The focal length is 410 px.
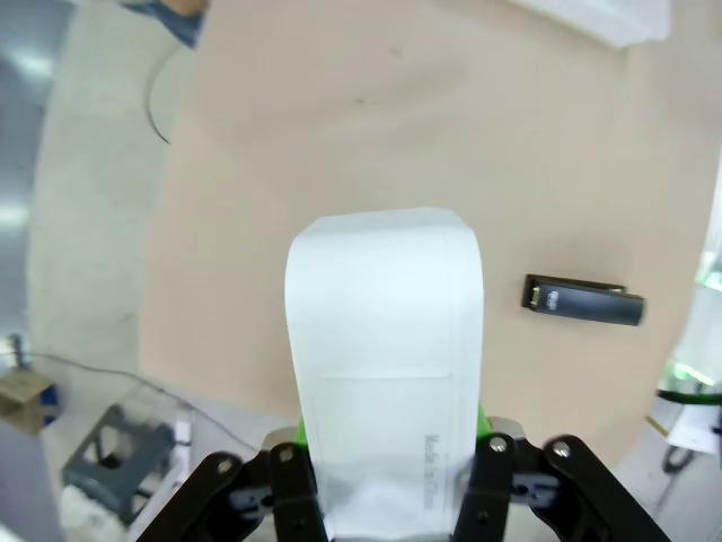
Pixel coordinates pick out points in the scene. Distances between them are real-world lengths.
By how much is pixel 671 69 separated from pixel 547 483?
0.479 metres

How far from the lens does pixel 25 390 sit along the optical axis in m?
1.303

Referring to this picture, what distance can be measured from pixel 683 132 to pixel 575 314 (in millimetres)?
257

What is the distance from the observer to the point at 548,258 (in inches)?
14.49

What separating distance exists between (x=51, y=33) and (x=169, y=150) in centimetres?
141.7

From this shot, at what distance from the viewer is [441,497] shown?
10.3 centimetres

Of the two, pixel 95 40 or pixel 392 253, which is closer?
pixel 392 253

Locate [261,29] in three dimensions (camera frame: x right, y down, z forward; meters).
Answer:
(-0.095, -0.234, 0.331)

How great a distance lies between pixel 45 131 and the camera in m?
1.168

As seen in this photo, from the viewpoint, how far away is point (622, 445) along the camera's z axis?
16.09 inches

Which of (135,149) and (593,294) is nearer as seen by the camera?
(593,294)

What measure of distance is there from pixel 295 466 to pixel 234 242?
0.306 meters

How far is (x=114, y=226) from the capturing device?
49.31 inches

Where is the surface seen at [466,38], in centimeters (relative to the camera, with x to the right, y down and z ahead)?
(9.8, -22.2, 32.9)

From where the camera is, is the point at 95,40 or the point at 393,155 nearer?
the point at 393,155

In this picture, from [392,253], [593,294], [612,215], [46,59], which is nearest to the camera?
[392,253]

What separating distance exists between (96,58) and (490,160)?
1479 mm

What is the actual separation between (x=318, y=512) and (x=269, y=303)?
0.313 meters

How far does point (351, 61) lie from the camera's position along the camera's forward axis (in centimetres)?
33.7

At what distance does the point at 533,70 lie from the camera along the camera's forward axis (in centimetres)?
33.3

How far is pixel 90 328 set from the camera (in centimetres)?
133.6

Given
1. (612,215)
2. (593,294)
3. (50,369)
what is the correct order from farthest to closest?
(50,369), (612,215), (593,294)

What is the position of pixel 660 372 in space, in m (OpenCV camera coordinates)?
(0.360, 0.114, 0.391)
